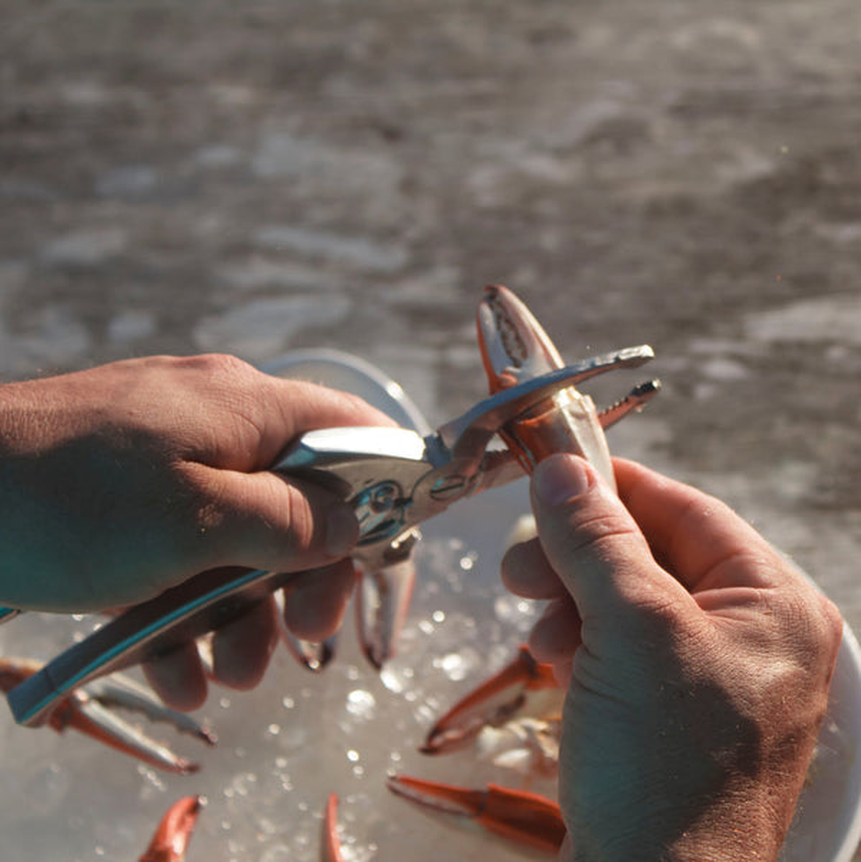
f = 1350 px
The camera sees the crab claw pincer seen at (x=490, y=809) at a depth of 0.403 m.
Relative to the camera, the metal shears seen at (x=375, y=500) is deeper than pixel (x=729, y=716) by 0.054 m.
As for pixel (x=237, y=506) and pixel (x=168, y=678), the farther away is pixel (x=168, y=678).
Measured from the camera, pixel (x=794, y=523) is 0.527 m away.
